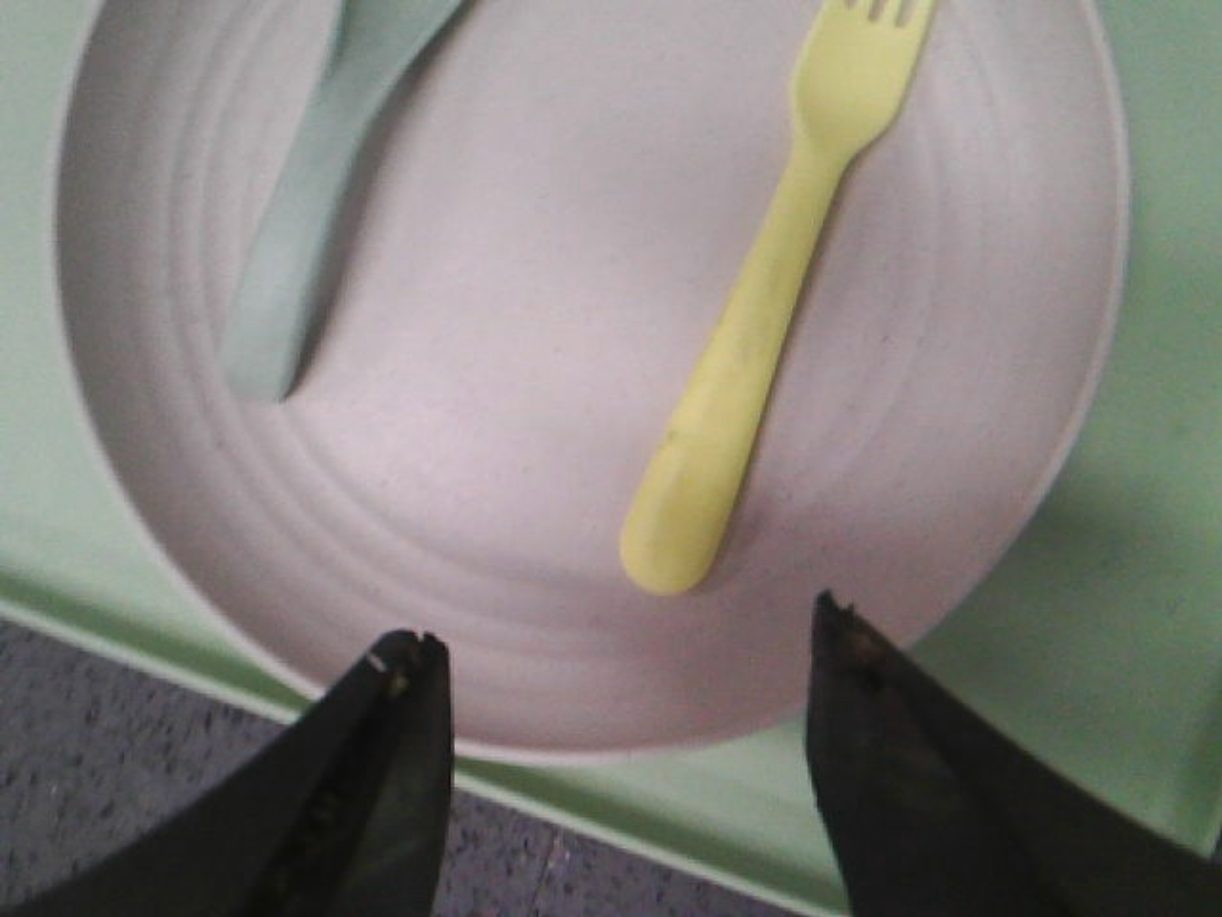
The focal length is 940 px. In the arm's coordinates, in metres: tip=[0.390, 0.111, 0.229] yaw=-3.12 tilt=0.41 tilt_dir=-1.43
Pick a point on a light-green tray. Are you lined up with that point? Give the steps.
Light-green tray: at (1083, 648)
Where the gripper would land: (648, 591)
Offset right in the picture ≈ 0.102 m
Offset up in the picture ≈ -0.015 m
Picture right, in the arm's axes = (cos(yaw), sin(yaw)) = (cos(-3.12), sin(-3.12)) = (-1.000, -0.022)
Picture up, in the arm's axes = (-sin(yaw), cos(yaw)) = (0.022, -1.000)
Move = offset right × picture right + offset up × picture up = 0.102 × (-1.000, -0.022) + (-0.015) × (0.022, -1.000) = (-0.102, 0.013) m
Target = tip + move = (0.390, 0.111) + (-0.102, 0.013) = (0.288, 0.124) m
Length of the move = √((-0.102)² + 0.013²) = 0.103 m
Lined up (within 0.02 m)? 0.103 ≥ 0.02, so no
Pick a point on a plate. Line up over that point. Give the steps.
Plate: at (575, 167)
Where the gripper would land: (648, 591)
Offset right in the picture ≈ -0.014 m
Offset up in the picture ≈ 0.101 m
Picture right, in the arm's axes = (cos(yaw), sin(yaw)) = (cos(-3.12), sin(-3.12)) = (-1.000, -0.022)
Picture up, in the arm's axes = (-sin(yaw), cos(yaw)) = (0.022, -1.000)
Move = offset right × picture right + offset up × picture up = -0.014 × (-1.000, -0.022) + 0.101 × (0.022, -1.000) = (0.016, -0.101) m
Target = tip + move = (0.390, 0.111) + (0.016, -0.101) = (0.406, 0.010) m
Length of the move = √(0.016² + (-0.101)²) = 0.102 m
Already lined up (within 0.02 m)? 0.102 ≥ 0.02, so no
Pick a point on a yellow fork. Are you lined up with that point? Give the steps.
Yellow fork: at (854, 67)
Where the gripper would land: (648, 591)
Offset right in the picture ≈ 0.051 m
Offset up in the picture ≈ 0.121 m
Picture right, in the arm's axes = (cos(yaw), sin(yaw)) = (cos(-3.12), sin(-3.12)) = (-1.000, -0.022)
Picture up, in the arm's axes = (-sin(yaw), cos(yaw)) = (0.022, -1.000)
Move = offset right × picture right + offset up × picture up = 0.051 × (-1.000, -0.022) + 0.121 × (0.022, -1.000) = (-0.048, -0.122) m
Target = tip + move = (0.390, 0.111) + (-0.048, -0.122) = (0.342, -0.011) m
Length of the move = √((-0.048)² + (-0.122)²) = 0.131 m
Lined up (within 0.02 m)? 0.131 ≥ 0.02, so no
